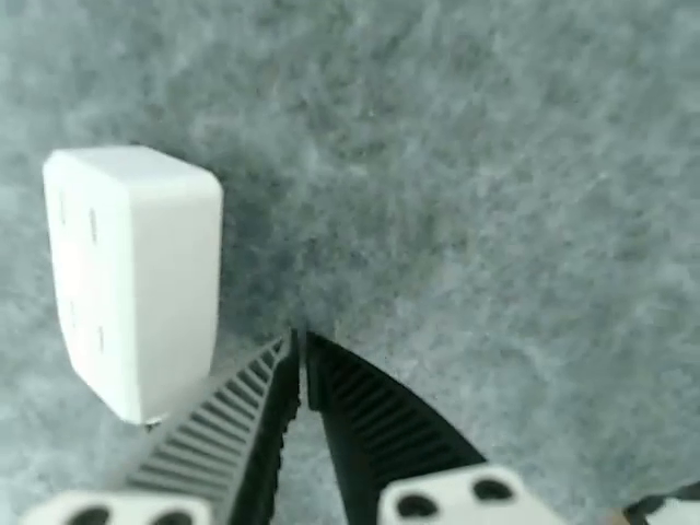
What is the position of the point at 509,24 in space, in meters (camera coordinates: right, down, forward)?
(0.031, -0.047, 0.097)

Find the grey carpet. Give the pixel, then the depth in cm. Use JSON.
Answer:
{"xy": [492, 164], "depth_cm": 10.7}

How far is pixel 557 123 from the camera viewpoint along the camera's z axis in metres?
0.104

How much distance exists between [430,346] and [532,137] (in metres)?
0.054

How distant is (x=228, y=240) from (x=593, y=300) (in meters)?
0.088

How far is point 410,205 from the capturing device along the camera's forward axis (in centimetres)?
11.0

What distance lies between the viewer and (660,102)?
10.4 cm

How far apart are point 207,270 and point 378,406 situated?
0.136ft

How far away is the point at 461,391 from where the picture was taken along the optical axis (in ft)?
0.420

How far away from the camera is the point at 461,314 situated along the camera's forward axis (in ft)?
0.394

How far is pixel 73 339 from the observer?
0.103 m

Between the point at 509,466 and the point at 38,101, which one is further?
the point at 509,466

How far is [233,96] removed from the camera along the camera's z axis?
9.9 centimetres

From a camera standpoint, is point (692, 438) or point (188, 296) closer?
point (188, 296)

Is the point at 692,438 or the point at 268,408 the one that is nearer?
the point at 268,408

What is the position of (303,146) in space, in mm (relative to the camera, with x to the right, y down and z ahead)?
(-9, -25, 104)

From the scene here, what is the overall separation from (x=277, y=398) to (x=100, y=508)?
0.125 feet

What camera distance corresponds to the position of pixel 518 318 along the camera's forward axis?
0.398 ft
